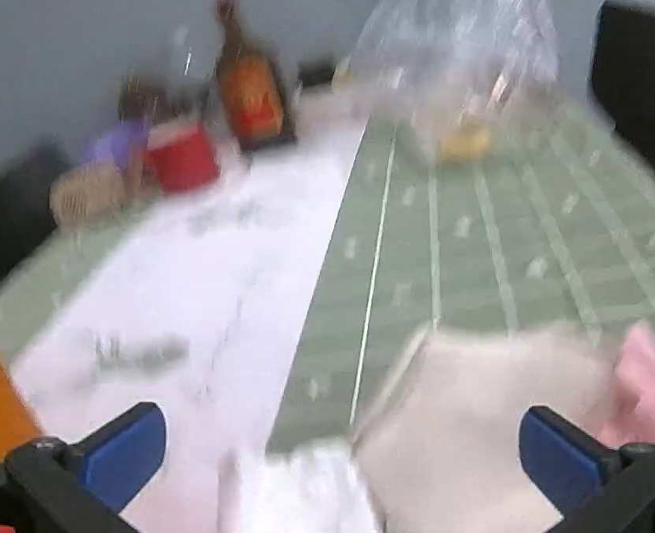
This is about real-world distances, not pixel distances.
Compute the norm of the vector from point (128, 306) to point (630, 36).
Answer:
25.7 inches
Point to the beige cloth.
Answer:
(471, 410)
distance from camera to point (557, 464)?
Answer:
4.2 inches
